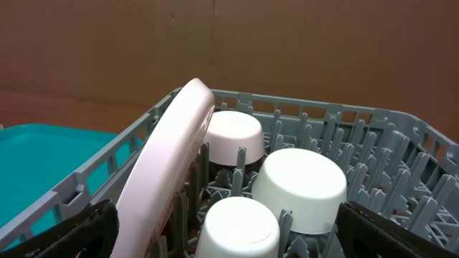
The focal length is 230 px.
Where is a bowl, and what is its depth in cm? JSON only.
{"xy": [239, 235], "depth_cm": 16.0}
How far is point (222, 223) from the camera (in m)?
0.168
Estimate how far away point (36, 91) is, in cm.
71.6
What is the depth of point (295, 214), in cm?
23.9
